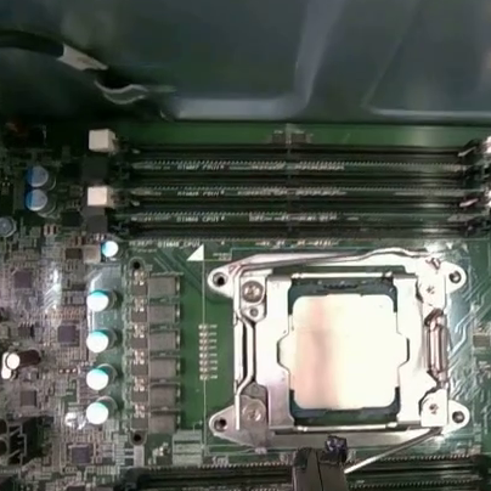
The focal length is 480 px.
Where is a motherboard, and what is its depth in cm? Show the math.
Location: (175, 305)
Endpoints: (288, 125), (288, 484)
Size in pixels = 484 - 125 = 359 px
True size ~ 14.2 cm
Depth = focal length * true size / size in pixels = 480 * 14.2 / 359 = 19.0 cm
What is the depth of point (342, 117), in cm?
19.4
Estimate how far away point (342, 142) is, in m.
0.197
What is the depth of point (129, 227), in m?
0.177
